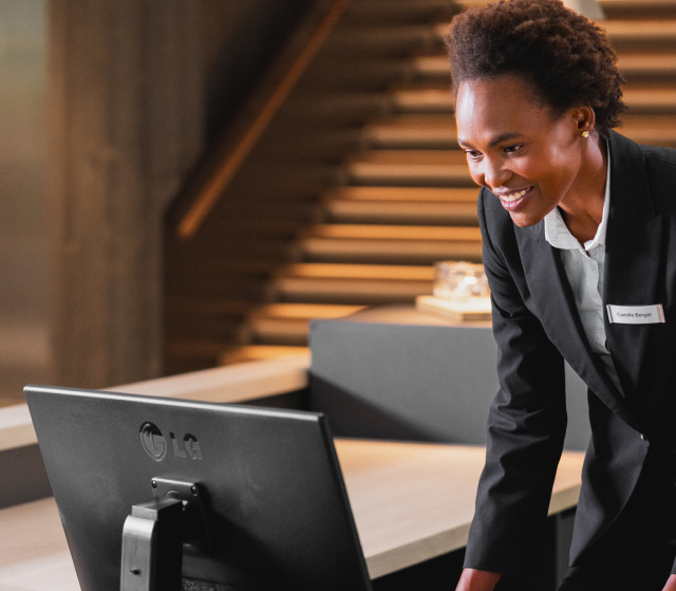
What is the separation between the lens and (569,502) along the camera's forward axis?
345cm

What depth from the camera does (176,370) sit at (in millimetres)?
8029

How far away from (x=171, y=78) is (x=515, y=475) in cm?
609

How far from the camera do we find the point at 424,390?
13.3 feet

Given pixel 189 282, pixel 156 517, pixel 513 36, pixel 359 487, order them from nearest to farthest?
pixel 156 517
pixel 513 36
pixel 359 487
pixel 189 282

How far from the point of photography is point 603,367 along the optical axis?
2328 millimetres

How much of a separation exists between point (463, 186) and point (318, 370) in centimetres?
419

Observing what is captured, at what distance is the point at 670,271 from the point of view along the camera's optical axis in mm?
2223

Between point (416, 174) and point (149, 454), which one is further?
point (416, 174)

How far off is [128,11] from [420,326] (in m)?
4.66

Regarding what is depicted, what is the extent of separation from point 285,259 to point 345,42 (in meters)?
1.19

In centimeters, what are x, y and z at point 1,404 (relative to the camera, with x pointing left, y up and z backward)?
(181, -59, -860)

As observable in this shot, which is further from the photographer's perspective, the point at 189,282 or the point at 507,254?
the point at 189,282

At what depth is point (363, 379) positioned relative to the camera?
13.6 ft

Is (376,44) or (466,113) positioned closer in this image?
(466,113)

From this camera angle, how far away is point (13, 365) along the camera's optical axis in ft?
28.9

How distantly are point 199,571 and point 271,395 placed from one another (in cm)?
223

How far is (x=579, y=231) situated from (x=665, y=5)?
6504 mm

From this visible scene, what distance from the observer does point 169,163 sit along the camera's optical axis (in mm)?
8260

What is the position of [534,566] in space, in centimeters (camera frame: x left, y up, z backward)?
(-29, -40, -237)

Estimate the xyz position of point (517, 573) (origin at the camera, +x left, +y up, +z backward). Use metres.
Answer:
(-0.26, -0.40, -2.32)

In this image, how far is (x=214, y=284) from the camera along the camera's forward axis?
26.3 ft

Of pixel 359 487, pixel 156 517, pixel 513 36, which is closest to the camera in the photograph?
pixel 156 517
